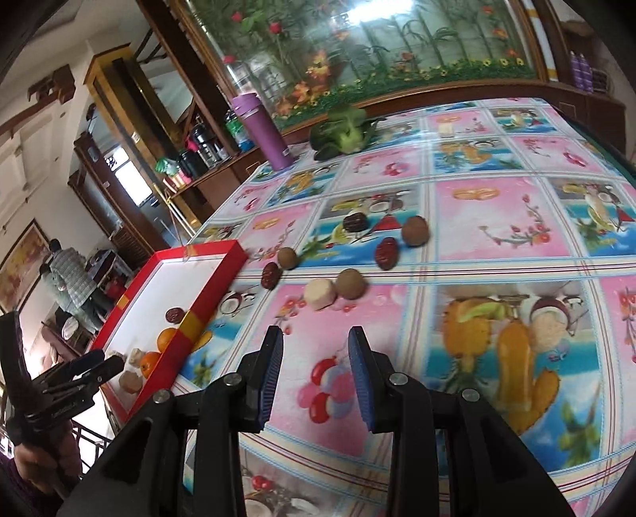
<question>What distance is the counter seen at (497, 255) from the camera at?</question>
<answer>15.2 cm</answer>
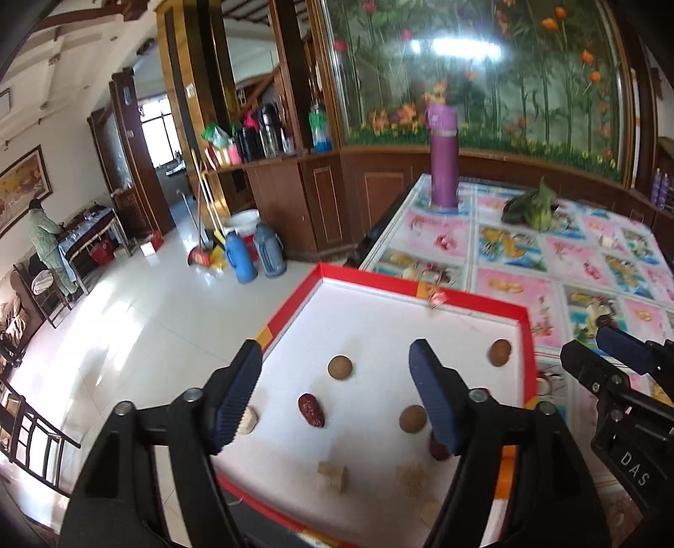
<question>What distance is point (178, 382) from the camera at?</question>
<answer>111.2 cm</answer>
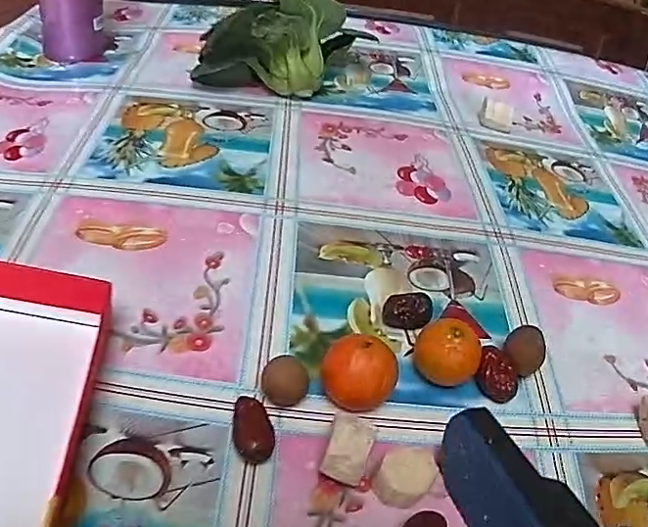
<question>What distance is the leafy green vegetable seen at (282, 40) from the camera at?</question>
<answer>46.0 cm</answer>
